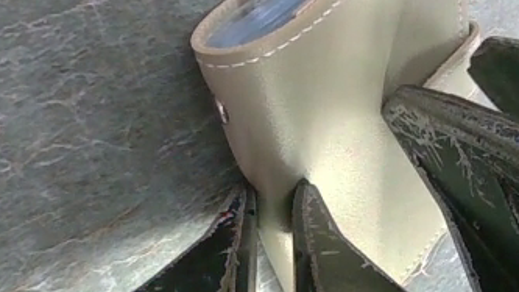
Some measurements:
- the card holder near column 357, row 19 forward offset from the jaw tips along the tool axis: 2.1 cm
- the card holder near column 357, row 19 offset left or right of the jaws: 1.8 cm right
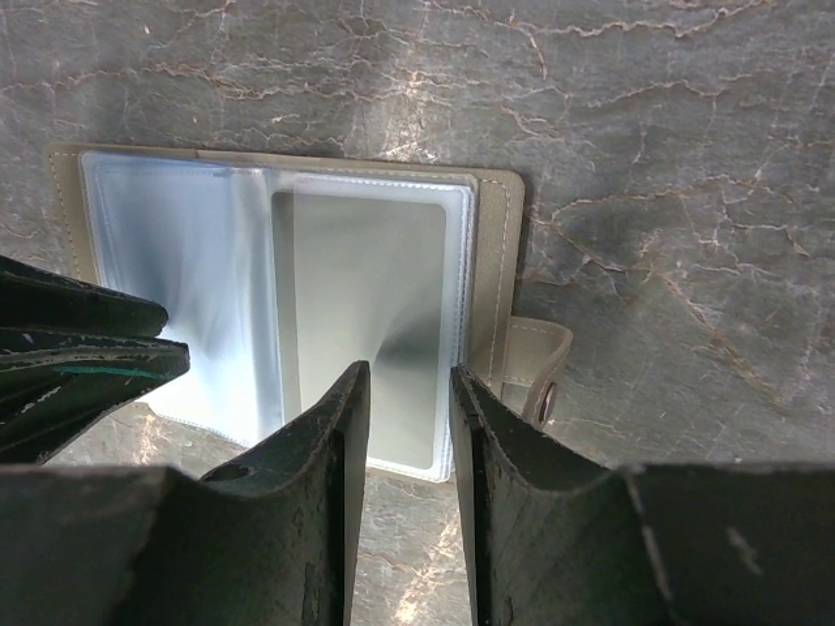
- the card holder near column 291, row 266 forward offset from the jaw tips along the tool axis: 3.2 cm
- the card holder near column 291, row 266 offset left or right of the jaws: 3.6 cm left
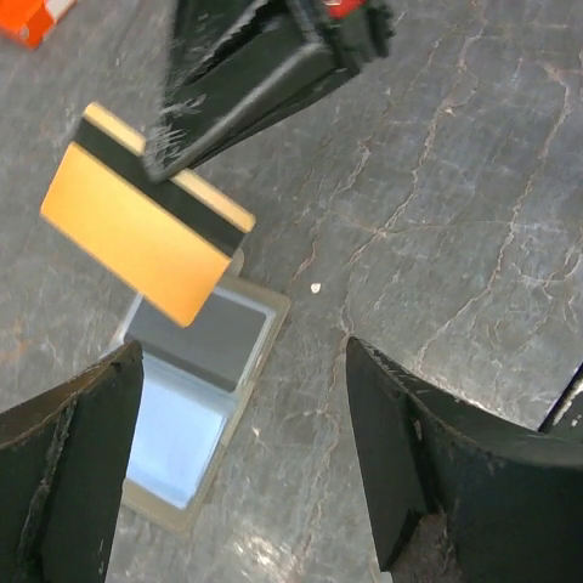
- the tan-orange card near column 168, row 236 forward offset from the jaw tips along the tool axis: 5.6 cm
- the tan-orange card near column 168, row 236 offset left or right of the jaws: 3.0 cm left
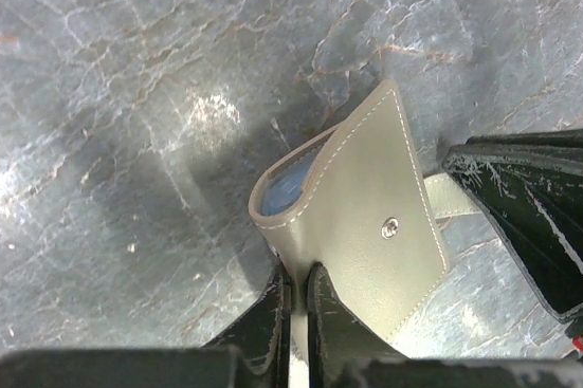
- the small metal snap near column 390, row 225 forward offset from the jaw tips along the tool axis: 2.4 cm
- the small metal snap near column 390, row 225 offset left or right of the jaws: 3.5 cm right
